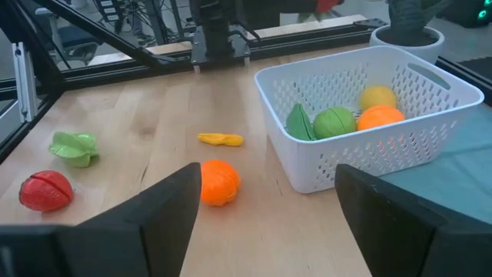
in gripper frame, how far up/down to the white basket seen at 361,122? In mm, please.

Shift 32 millimetres down.

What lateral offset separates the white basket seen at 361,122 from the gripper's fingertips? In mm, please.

Probably 126 millimetres to the right.

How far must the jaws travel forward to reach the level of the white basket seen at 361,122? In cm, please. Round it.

Estimated 19 centimetres.

